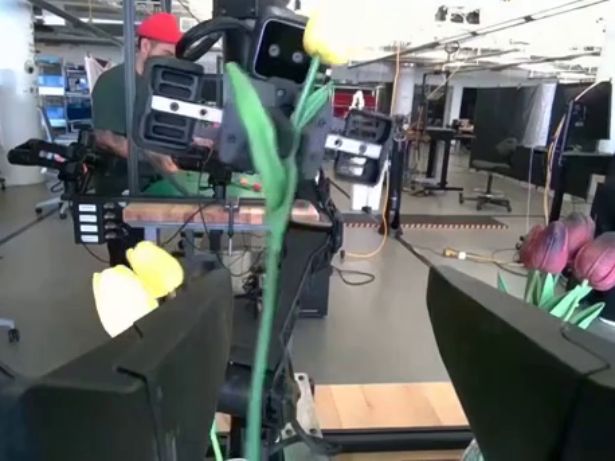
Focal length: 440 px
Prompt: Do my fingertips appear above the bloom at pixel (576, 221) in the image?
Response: No

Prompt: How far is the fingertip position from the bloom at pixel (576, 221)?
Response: 36.5 cm

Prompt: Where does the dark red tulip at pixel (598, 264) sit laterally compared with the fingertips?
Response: Right: 24.4 cm

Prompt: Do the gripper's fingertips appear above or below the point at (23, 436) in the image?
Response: Above

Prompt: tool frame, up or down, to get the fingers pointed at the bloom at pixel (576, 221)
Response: Down

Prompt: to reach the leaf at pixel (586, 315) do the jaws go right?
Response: Yes

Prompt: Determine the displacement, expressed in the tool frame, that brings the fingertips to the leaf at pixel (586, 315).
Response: Right: 24.4 cm, down: 15.0 cm, forward: 21.5 cm

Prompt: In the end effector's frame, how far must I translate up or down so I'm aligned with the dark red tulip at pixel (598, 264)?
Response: Down: 10.4 cm

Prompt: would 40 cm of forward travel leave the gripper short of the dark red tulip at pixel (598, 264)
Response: No

